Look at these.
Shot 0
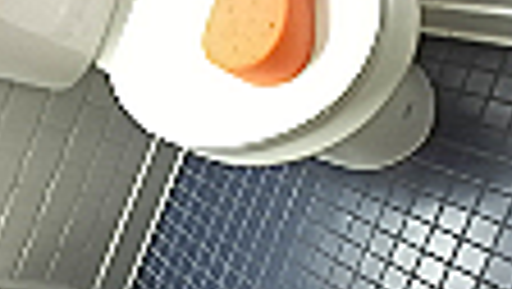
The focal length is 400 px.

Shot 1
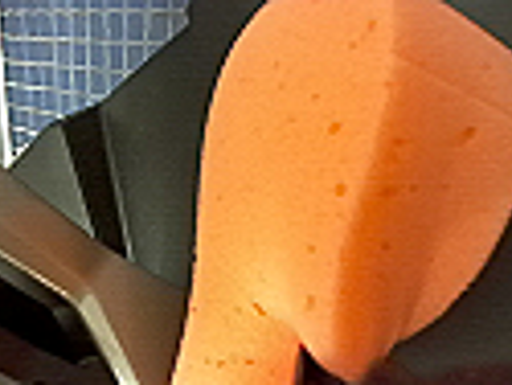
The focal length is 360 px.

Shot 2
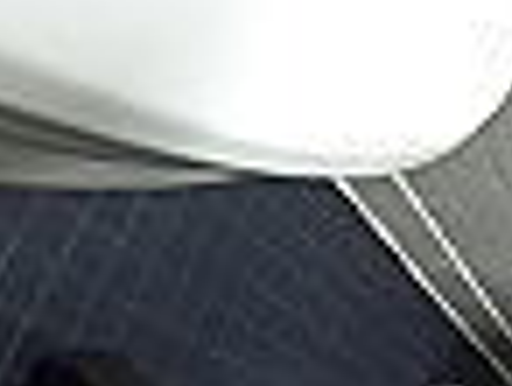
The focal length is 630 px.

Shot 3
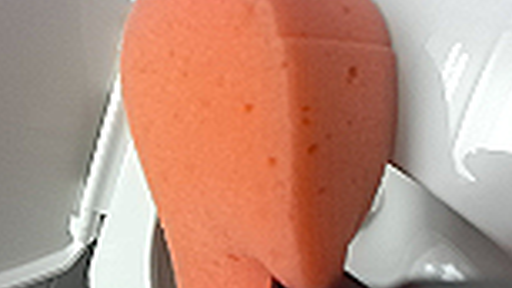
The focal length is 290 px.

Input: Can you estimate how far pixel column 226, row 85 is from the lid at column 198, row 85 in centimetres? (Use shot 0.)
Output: 5.3
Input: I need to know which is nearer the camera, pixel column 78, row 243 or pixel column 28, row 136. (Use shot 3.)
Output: pixel column 28, row 136
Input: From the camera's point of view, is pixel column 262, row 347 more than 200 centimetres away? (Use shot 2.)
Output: no
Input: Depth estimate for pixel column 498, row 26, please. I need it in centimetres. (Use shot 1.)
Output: 17.0
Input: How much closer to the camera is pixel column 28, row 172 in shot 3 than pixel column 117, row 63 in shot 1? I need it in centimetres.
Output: 42.8
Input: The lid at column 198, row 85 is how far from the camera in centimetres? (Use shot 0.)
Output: 56.1
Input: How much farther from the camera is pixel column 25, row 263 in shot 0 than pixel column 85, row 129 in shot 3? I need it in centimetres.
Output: 74.0
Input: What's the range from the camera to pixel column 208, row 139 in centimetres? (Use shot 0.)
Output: 52.2
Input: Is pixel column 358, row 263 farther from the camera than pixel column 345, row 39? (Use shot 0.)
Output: yes
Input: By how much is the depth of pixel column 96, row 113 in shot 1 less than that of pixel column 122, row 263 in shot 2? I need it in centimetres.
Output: 27.3
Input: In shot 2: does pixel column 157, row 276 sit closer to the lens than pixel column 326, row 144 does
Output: no
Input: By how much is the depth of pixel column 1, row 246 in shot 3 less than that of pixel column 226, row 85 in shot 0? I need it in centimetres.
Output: 24.9
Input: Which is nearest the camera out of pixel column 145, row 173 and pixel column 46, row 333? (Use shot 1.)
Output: pixel column 46, row 333
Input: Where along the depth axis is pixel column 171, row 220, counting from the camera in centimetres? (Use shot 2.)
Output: 73.6
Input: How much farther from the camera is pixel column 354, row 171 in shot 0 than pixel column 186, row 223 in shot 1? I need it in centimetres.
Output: 55.6
